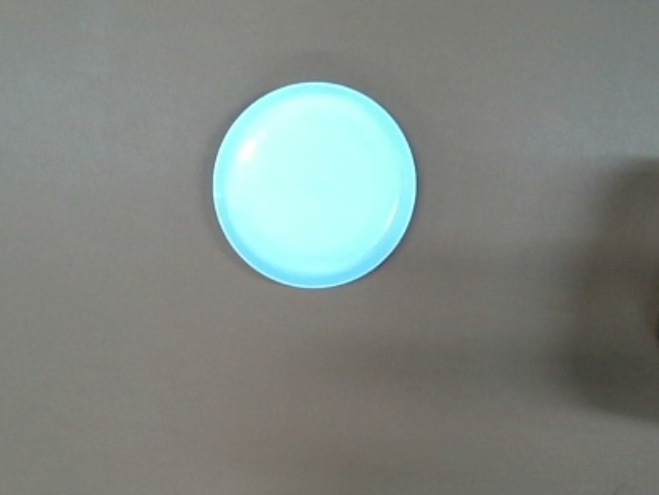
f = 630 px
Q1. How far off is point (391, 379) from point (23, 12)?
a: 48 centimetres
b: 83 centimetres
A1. a

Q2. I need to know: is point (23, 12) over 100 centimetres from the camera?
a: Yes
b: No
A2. b

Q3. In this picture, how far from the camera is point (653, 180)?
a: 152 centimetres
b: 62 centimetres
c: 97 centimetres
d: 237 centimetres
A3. b

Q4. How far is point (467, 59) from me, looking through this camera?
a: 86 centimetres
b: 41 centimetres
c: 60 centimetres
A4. c

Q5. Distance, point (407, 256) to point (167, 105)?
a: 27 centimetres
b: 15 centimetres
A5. a

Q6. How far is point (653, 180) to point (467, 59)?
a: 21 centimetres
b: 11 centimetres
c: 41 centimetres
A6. a

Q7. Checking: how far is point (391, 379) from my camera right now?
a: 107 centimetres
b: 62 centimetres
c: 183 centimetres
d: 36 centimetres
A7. b

